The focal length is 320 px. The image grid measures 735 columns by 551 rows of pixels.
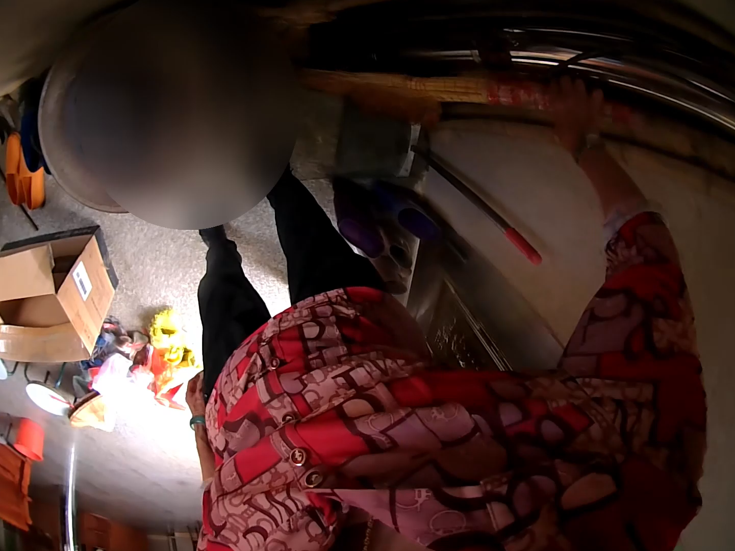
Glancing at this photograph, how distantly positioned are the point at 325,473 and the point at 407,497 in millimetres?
60

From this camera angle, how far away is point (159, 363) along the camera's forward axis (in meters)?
1.136

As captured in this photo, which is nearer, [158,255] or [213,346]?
[213,346]

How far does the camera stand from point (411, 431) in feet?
0.527

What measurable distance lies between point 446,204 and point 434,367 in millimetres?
906

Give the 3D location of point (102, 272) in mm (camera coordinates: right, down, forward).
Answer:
(-923, -15, 805)

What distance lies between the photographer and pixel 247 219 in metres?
1.021

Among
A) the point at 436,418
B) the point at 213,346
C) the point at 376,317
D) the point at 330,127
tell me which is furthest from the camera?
the point at 330,127

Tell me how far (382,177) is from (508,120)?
0.514 m

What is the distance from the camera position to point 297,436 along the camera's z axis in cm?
17.8

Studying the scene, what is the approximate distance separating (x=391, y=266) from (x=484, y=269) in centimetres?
38.1

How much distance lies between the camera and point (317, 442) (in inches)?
6.87

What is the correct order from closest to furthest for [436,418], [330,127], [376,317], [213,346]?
[436,418]
[376,317]
[213,346]
[330,127]

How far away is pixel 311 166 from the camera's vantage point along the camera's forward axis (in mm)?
983

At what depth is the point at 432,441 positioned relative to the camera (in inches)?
6.15

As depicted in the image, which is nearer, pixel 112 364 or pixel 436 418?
pixel 436 418

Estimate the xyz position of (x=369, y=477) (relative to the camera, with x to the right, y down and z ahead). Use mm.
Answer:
(2, 107, 141)

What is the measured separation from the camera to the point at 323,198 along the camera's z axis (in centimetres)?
107.8

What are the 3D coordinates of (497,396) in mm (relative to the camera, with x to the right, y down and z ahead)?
(80, 73, 171)

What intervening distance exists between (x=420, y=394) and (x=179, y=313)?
4.123 feet

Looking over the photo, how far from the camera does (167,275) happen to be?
102.6cm

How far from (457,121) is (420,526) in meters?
0.941

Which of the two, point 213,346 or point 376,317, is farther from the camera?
point 213,346
